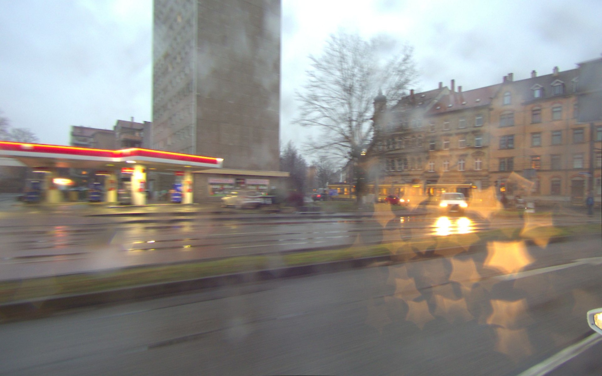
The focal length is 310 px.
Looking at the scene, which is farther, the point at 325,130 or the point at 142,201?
the point at 325,130

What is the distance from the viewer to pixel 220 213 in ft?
67.9

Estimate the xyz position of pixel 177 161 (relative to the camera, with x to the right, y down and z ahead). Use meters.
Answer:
(-10.94, -2.38, 26.97)

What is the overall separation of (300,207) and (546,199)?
138 feet

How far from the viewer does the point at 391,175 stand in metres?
63.5

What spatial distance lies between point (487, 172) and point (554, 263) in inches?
2008

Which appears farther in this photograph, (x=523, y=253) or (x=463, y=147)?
(x=463, y=147)

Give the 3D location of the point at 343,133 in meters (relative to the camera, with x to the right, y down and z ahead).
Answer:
(3.79, -5.19, 29.36)

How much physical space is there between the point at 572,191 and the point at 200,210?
5001 centimetres

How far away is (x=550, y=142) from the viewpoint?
44929mm

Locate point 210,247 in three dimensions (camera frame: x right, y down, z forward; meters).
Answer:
(-8.77, 5.17, 29.15)

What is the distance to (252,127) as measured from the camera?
143 feet

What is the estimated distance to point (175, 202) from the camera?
2960 centimetres

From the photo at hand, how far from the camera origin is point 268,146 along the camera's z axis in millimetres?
45020

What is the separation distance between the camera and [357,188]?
91.9ft

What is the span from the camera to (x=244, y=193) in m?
24.3

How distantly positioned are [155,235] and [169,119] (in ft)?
144

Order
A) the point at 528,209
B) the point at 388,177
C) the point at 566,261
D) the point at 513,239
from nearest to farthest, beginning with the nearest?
1. the point at 566,261
2. the point at 513,239
3. the point at 528,209
4. the point at 388,177

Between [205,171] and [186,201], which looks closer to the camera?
[186,201]

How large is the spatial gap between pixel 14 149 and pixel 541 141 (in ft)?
198

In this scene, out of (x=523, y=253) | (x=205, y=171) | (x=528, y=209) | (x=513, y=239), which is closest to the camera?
(x=523, y=253)

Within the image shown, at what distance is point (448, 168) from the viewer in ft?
181

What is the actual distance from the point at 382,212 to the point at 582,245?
51.7 ft
